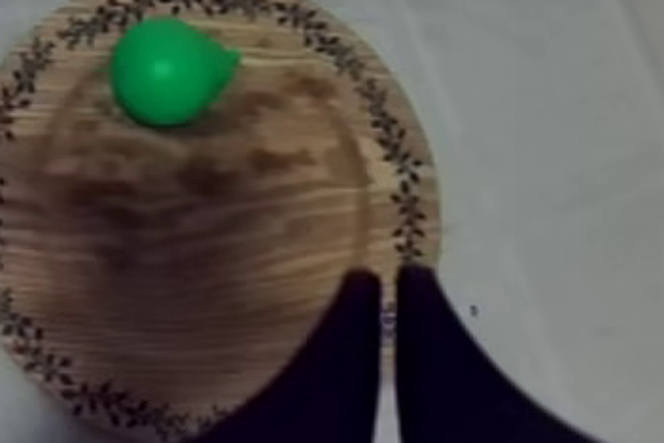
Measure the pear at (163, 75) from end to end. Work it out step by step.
Physical size ≈ 6.3 cm
Opposite edges: (138, 119), (193, 27)
Apparent size = √((193 − 138)² + (119 − 27)²) = 107 px
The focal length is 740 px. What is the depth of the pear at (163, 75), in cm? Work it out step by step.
Distance from the camera = focal length × physical size ÷ apparent size = 740 × 6.3 ÷ 107 = 43.6 cm
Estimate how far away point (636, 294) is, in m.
0.542
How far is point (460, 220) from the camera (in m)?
0.506
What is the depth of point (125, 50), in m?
0.401
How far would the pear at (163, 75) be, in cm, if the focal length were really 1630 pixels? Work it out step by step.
Distance from the camera = focal length × physical size ÷ apparent size = 1630 × 6.3 ÷ 107 = 96.0 cm
